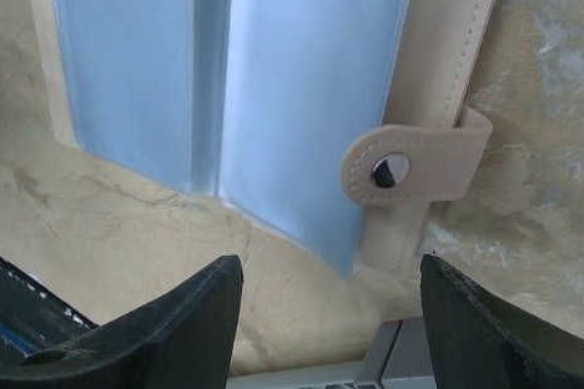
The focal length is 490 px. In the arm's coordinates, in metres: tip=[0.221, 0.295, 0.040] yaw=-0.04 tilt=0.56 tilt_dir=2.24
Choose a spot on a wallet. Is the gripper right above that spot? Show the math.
Wallet: at (268, 57)
Going straight down, the gripper lands at: (335, 258)
Gap right in the image ~ -0.023 m
Gap up in the image ~ 0.059 m
Image right, in the arm's axes = (cos(yaw), sin(yaw)) = (cos(-0.04), sin(-0.04)) = (0.999, -0.040)
Image up, in the arm's axes = (-sin(yaw), cos(yaw)) = (0.040, 0.999)
Move = gap right * image right + gap up * image up = -0.023 * (0.999, -0.040) + 0.059 * (0.040, 0.999) = (-0.021, 0.060) m
Goal = tip + move = (0.221, 0.295) + (-0.021, 0.060) = (0.200, 0.355) m
Distance to move = sqrt((-0.021)**2 + 0.060**2) = 0.064 m
Lined up (within 0.02 m)? 0.064 >= 0.02, so no
